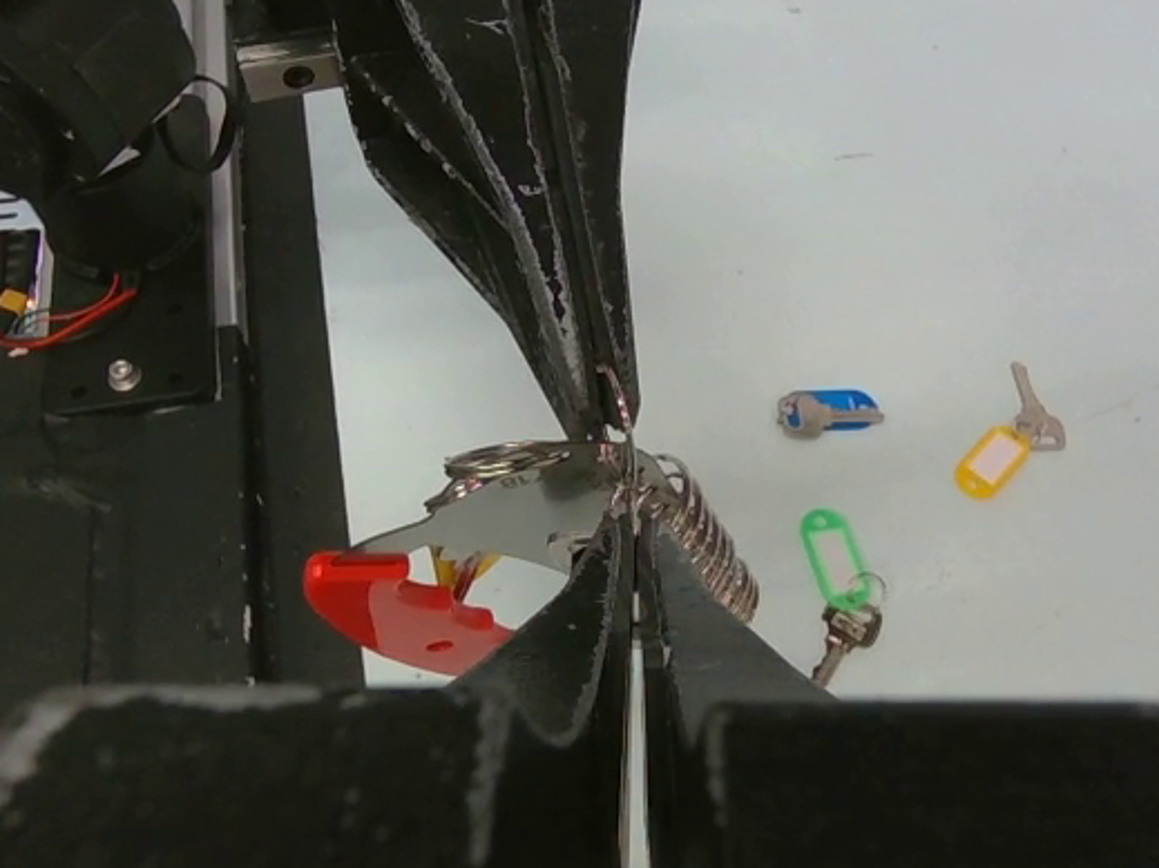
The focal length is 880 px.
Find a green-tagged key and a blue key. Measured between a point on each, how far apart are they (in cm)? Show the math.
Green-tagged key: pixel (829, 558), depth ≈ 39.4 cm
Blue key: pixel (829, 409), depth ≈ 42.9 cm
Gap across the image ≈ 6.9 cm
Depth gap = 42.9 - 39.4 = 3.5 cm
Straight-line distance = √(gap across the image² + depth gap²) = √(6.9² + 3.5²) = 7.7 cm
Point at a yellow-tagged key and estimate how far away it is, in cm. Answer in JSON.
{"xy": [994, 460], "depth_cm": 42.9}
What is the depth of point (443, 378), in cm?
42.0
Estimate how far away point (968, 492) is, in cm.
42.0
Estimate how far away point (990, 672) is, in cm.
37.7
